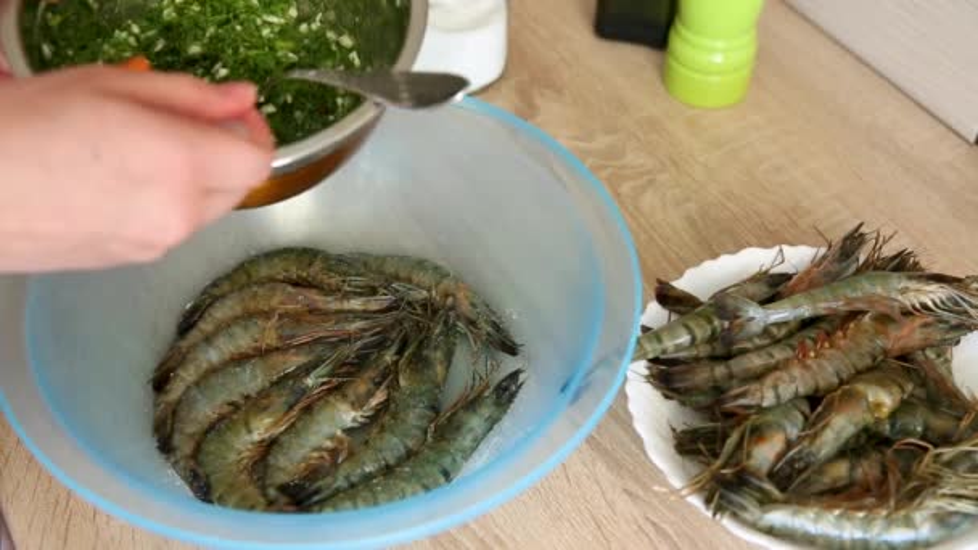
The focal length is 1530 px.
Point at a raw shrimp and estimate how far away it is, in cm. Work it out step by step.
Position in the image: (842, 359)
Endpoints: (719, 404), (961, 327)
Size in the image = sqrt((961 - 719)^2 + (404 - 327)^2) = 254 px
Physical size: about 12.5 cm
Distance = focal length * physical size / size in the image = 1530 * 12.5 / 254 = 75.3 cm
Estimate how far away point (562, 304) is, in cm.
76.7
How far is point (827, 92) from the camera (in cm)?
95.3
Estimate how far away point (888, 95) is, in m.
0.950
